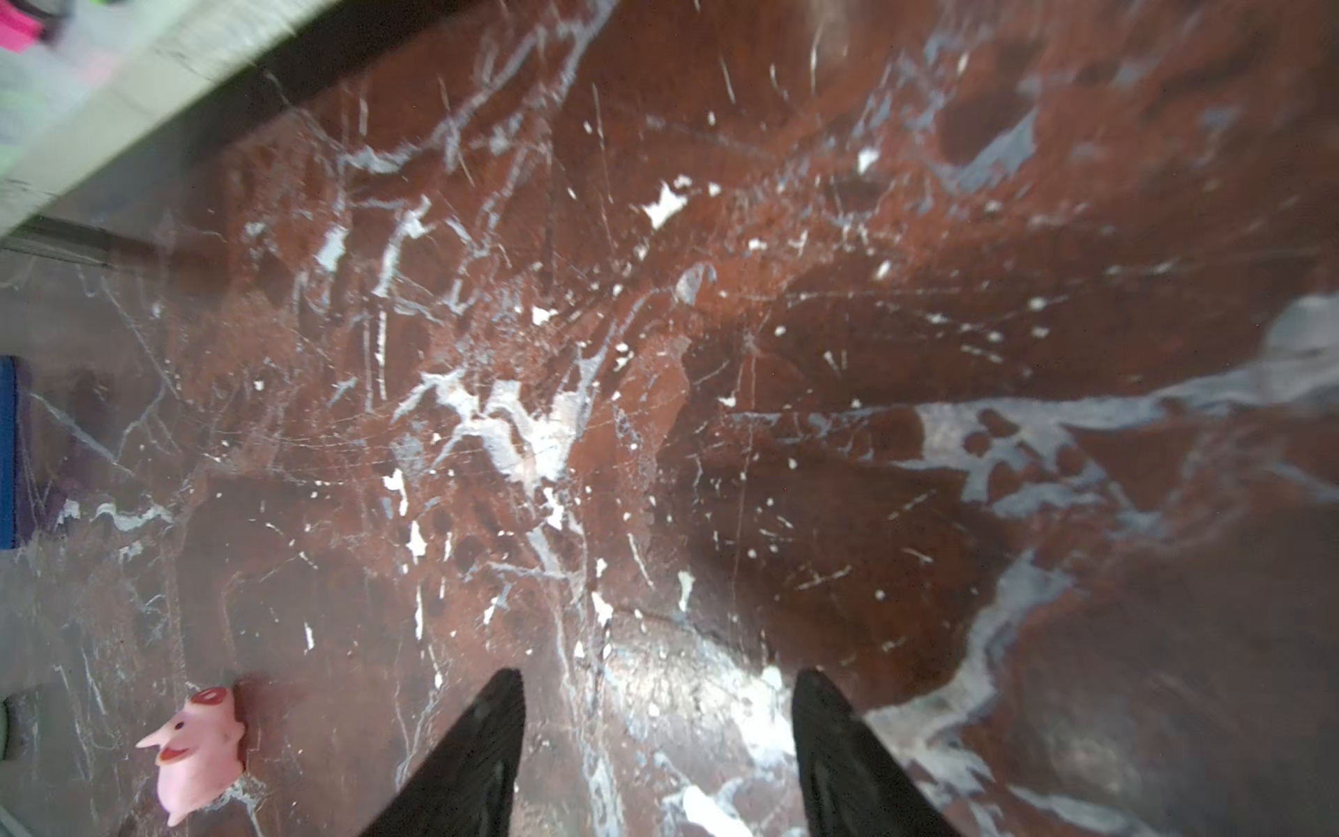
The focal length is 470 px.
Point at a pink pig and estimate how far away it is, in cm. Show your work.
Position in the image: (197, 759)
Endpoints: (181, 710), (215, 799)
Apparent size = √((215 − 181)² + (799 − 710)²) = 95 px
Physical size ≈ 4.2 cm
Depth = focal length × physical size ÷ apparent size = 470 × 4.2 ÷ 95 = 20.8 cm
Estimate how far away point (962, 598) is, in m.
0.101
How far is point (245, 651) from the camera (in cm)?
23.2
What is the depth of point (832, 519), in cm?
11.3
